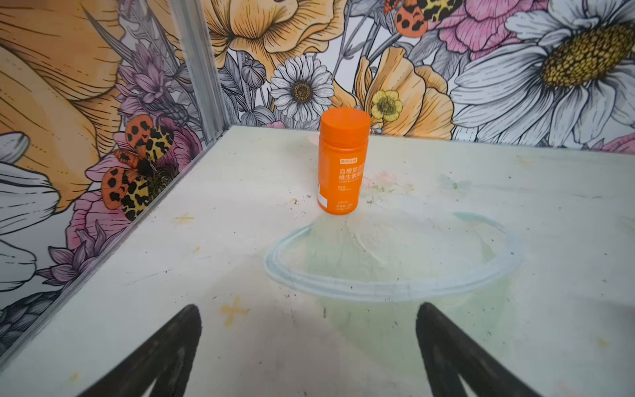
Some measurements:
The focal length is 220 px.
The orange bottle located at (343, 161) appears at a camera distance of nine inches.
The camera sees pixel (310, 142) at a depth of sixteen inches.
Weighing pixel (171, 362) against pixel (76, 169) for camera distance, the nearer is pixel (171, 362).
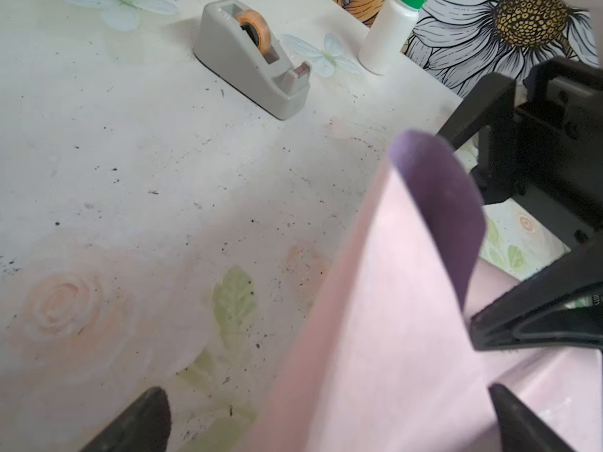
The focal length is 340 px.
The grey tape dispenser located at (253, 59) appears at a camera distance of thirteen inches.
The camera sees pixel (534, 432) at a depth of three inches.
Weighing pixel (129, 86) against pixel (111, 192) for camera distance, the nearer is pixel (111, 192).
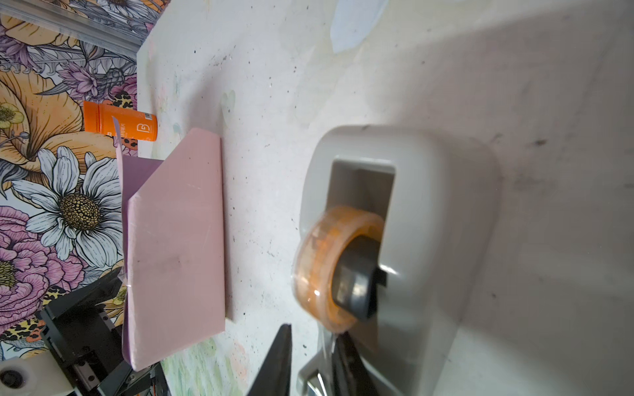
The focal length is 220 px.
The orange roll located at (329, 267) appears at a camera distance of three inches.
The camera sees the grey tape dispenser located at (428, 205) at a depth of two inches.
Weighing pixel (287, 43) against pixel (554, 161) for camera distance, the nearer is pixel (554, 161).
